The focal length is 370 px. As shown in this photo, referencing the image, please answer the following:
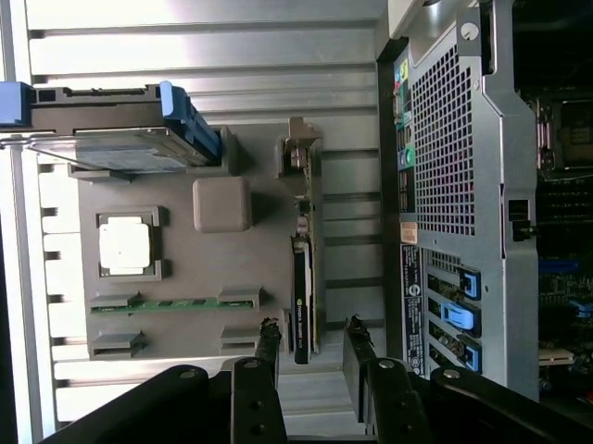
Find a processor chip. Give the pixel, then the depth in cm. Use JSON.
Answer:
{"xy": [126, 247], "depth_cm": 31.0}

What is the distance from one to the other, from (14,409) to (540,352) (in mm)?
491

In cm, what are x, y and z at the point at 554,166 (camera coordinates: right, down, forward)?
(22.7, -5.3, 31.7)

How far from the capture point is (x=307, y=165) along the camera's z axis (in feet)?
0.83

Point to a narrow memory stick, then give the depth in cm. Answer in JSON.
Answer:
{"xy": [171, 304], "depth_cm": 31.4}

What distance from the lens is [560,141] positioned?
0.32 metres

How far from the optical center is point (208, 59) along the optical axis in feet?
1.08

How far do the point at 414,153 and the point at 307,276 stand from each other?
12.6 centimetres

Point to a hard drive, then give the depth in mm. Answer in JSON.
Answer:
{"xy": [120, 139], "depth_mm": 191}

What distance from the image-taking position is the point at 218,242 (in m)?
0.33

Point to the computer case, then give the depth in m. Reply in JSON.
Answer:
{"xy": [462, 184], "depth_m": 0.208}

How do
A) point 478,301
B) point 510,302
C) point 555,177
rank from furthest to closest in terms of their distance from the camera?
point 555,177 > point 478,301 > point 510,302

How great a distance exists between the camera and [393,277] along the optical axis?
32.7 centimetres

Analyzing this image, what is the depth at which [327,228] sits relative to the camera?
33.7 centimetres

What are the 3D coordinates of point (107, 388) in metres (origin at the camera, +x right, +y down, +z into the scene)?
(-0.176, 0.152, 0.337)

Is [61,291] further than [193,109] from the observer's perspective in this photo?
Yes

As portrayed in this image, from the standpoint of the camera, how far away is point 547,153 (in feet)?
1.04

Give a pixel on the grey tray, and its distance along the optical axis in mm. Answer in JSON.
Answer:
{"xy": [181, 268], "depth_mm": 328}

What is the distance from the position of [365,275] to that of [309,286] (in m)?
0.10

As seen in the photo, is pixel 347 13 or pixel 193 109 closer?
pixel 193 109

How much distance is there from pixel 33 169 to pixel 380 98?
12.54 inches

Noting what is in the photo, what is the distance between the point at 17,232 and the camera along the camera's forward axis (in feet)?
1.08

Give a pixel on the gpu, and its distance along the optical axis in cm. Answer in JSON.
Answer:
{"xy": [305, 277], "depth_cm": 25.6}
